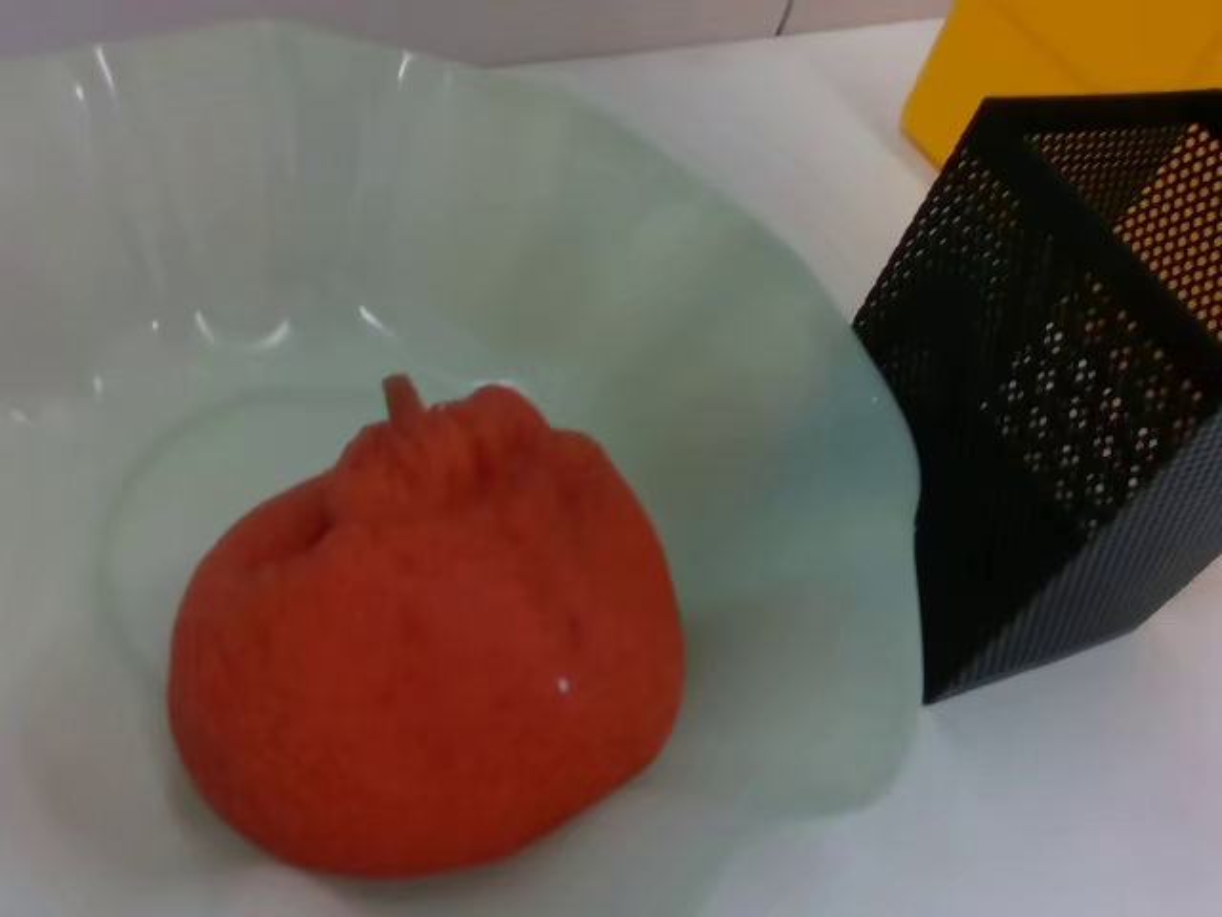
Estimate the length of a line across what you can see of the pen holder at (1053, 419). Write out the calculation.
Actual size ≈ 12.7 cm
Opposite edges: (1037, 98), (1037, 665)
Size in the image = 665 - 98 = 567 px
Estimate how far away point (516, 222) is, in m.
0.283
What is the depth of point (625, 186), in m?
0.280
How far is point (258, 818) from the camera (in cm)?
17.8
